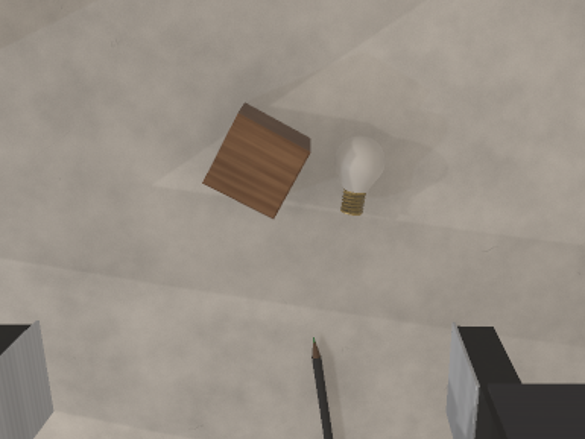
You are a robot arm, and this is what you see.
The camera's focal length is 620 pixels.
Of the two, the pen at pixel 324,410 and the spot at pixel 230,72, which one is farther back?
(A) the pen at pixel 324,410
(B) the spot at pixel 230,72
(A)
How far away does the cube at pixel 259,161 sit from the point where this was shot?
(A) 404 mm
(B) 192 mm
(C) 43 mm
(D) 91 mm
(A)
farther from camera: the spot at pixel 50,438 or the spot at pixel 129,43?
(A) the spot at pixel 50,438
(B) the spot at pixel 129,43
(A)
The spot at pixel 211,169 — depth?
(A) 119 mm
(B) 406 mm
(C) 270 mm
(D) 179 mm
(B)
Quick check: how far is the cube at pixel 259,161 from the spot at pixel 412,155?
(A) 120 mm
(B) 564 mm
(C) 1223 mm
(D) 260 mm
(A)
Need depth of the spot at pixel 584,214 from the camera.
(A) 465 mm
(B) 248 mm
(A)
